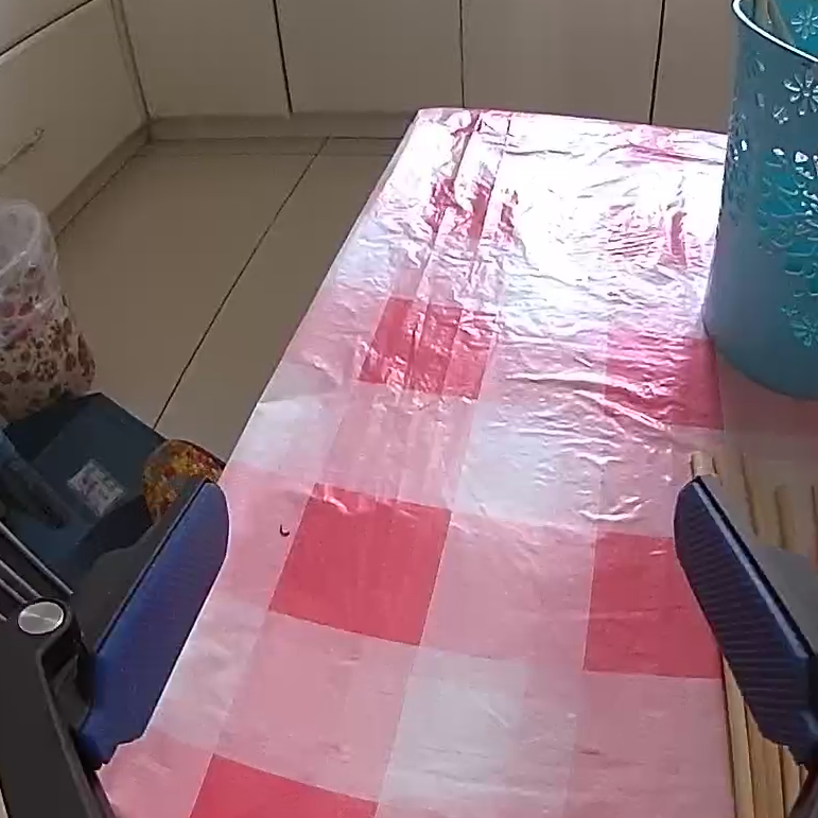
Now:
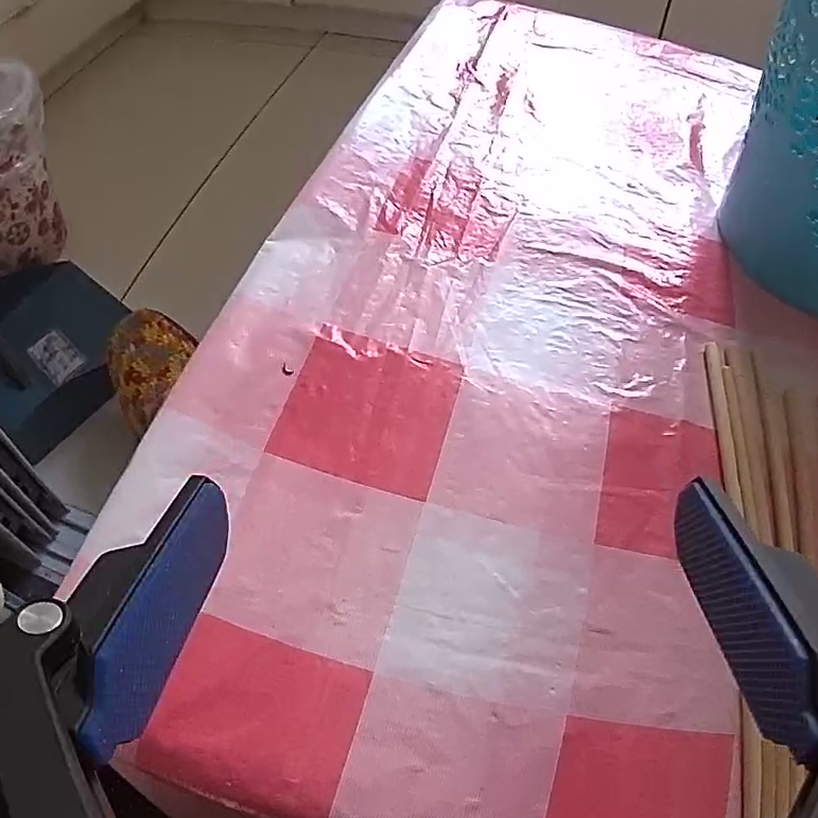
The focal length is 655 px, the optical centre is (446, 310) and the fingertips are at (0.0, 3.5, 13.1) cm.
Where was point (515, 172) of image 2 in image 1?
[494, 299]
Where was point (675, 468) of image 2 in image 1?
[662, 586]
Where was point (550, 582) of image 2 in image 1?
[540, 711]
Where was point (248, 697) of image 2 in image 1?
out of view
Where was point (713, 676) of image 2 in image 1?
[704, 781]
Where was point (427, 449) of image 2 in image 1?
[418, 595]
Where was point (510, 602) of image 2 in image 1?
[503, 732]
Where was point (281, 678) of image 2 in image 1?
[295, 810]
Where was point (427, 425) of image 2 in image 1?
[418, 573]
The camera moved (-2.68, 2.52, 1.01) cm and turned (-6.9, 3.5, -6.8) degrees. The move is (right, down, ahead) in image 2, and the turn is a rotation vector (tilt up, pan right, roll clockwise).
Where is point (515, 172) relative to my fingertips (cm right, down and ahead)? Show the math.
Same point in image 1: (494, 299)
Lens distortion: small
Corrected for the turn = (494, 299) rotated by (6.9, -3.5, 6.8) degrees = (460, 223)
Shift in x = 460 - 515 = -55 px
Pixels from centre = 460 - 446 = 14 px
Depth = (focal length × move right - pixels from centre × move ahead) / shift = (655 × (-2.68) - 14 × 1.01) / (-55) = (-1755.4 - 14.14) / (-55) = -1769.54 / (-55) = 32.2 cm
Right of the camera = (x - centre x) × depth / focal length = (515 - 446) × 32.2 / 655 = 3.4 cm
Down from the camera = (y - centre y) × depth / focal length = (172 - 310) × 32.2 / 655 = -6.8 cm
Offset = (right, down, depth) - fingertips = (3.4, -6.8, 32.2) - (0.0, 3.5, 13.1) = (3.4, -10.3, 19.1) cm
Would closing now pinch that exact spot? no
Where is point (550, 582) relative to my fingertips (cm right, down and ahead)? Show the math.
Same point in image 1: (540, 711)
Lens distortion: large, but it has little effect on this depth
Corrected for the turn = (540, 711) rotated by (6.9, -3.5, 6.8) degrees = (455, 613)
Shift in x = 455 - 550 = -95 px
Pixels from centre = 455 - 446 = 9 px
Depth = (focal length × move right - pixels from centre × move ahead) / shift = (655 × (-2.68) - 9 × 1.01) / (-95) = (-1755.4 - 9.09) / (-95) = -1764.49 / (-95) = 18.6 cm
Right of the camera ≈ 3.2 cm
Down from the camera ≈ 8.3 cm
Offset = (right, down, depth) - fingertips = (3.2, 8.3, 18.6) - (0.0, 3.5, 13.1) = (3.2, 4.8, 5.5) cm
Would closing now pinch that exact spot? no
